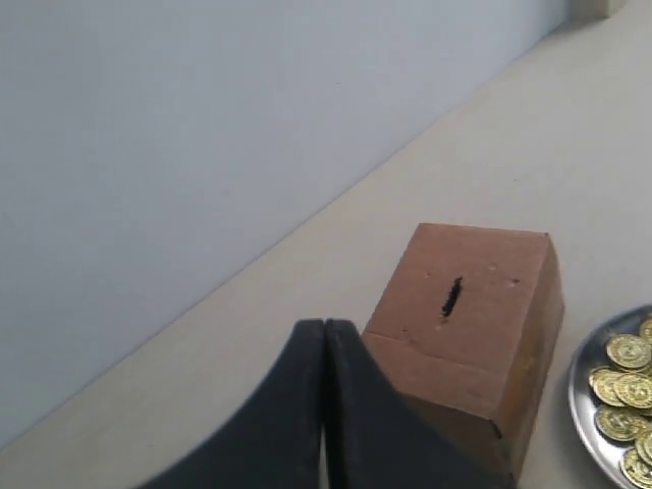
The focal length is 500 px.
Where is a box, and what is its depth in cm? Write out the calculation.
Pixel: (469, 317)
Endpoints: (372, 314), (550, 363)
Span in pixels = sqrt((550 - 372)**2 + (363 - 314)**2) = 185 px
Physical span ~ 17.2 cm
Distance = focal length * physical span / span in pixels = 500 * 17.2 / 185 = 46.5 cm
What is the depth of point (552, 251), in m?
0.465
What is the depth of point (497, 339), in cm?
40.7
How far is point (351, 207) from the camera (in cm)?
80.0
